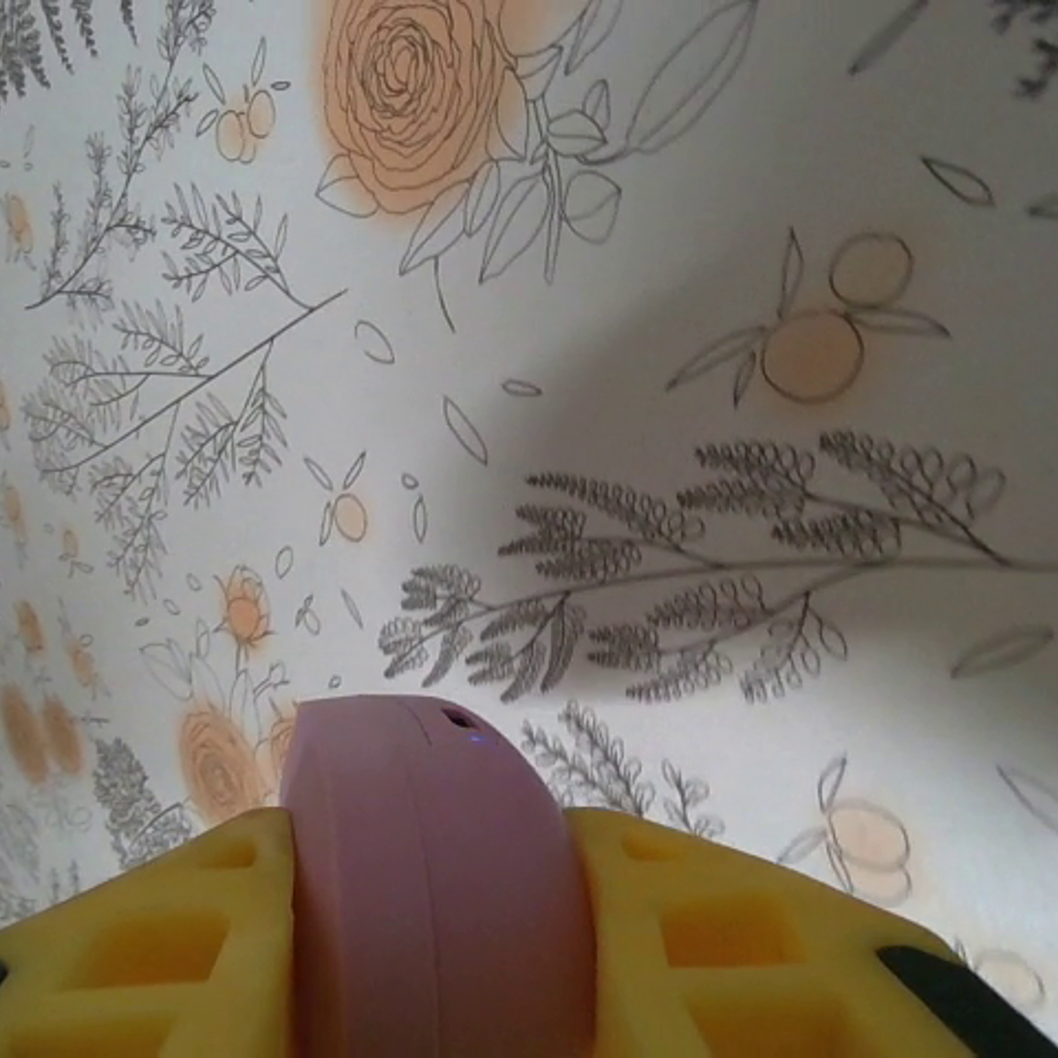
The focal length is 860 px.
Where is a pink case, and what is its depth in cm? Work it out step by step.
Pixel: (444, 920)
Opposite edges: (296, 877), (583, 877)
Size in the image = 583 - 296 = 287 px
Physical size: about 2.5 cm
Distance = focal length * physical size / size in the image = 860 * 2.5 / 287 = 7.5 cm
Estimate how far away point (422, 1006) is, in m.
0.068
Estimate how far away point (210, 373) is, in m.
0.188
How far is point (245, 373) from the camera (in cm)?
17.9
